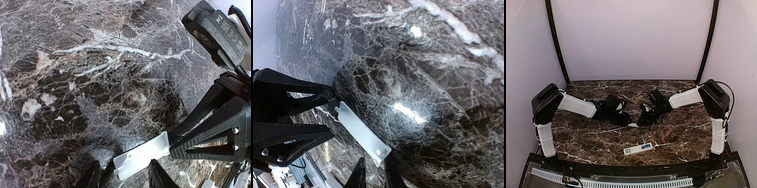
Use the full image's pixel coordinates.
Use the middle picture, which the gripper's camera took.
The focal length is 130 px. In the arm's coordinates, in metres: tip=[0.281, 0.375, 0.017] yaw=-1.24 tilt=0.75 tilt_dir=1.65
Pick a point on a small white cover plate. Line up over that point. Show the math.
Small white cover plate: at (361, 131)
Spot straight below the gripper: (381, 157)
Error right in the image ≈ -0.021 m
Error up in the image ≈ 0.017 m
Image right, in the arm's axes = (cos(yaw), sin(yaw)) = (cos(-1.24), sin(-1.24)) = (0.325, -0.946)
Image up, in the arm's axes = (-sin(yaw), cos(yaw)) = (0.946, 0.325)
Move = error right · image right + error up · image up = -0.021 · (0.325, -0.946) + 0.017 · (0.946, 0.325) = (0.009, 0.025) m
Target = tip + move = (0.281, 0.375) + (0.009, 0.025) = (0.290, 0.400) m
Distance to move = √(0.009² + 0.025²) = 0.027 m
Lined up before moving (within 0.02 m)? 0.027 ≥ 0.02, so no
